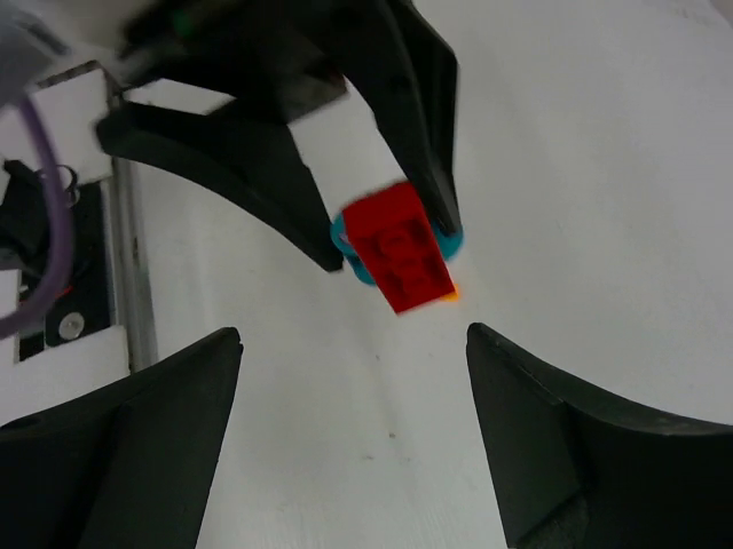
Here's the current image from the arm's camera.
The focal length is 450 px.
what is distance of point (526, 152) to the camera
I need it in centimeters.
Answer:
Approximately 47.0 centimeters
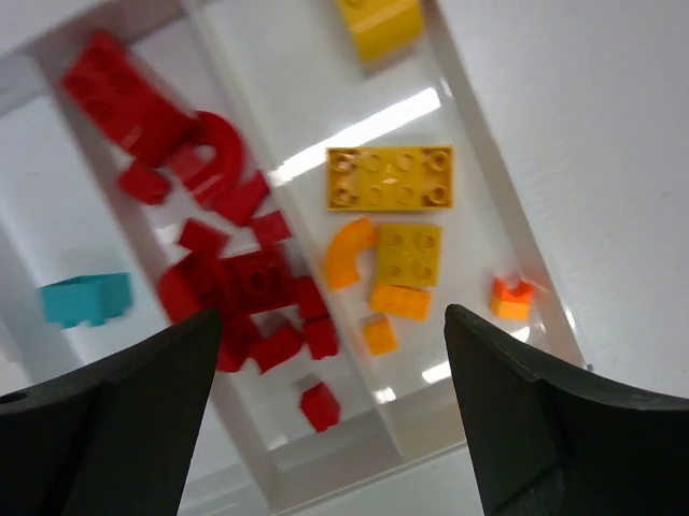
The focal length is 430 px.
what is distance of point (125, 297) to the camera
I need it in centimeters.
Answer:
Approximately 23.9 centimeters
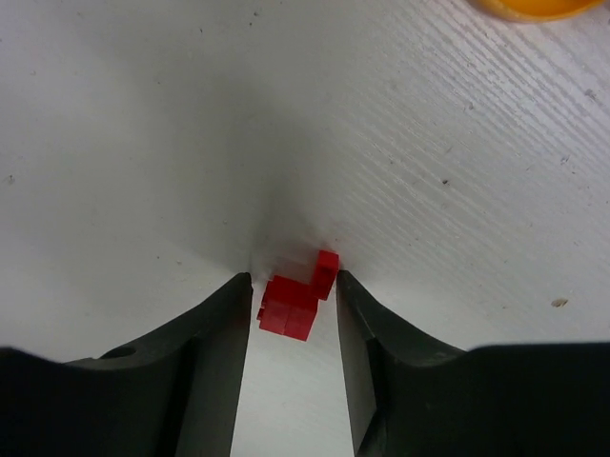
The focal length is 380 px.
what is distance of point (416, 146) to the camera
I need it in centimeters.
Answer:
Approximately 12.4 centimeters
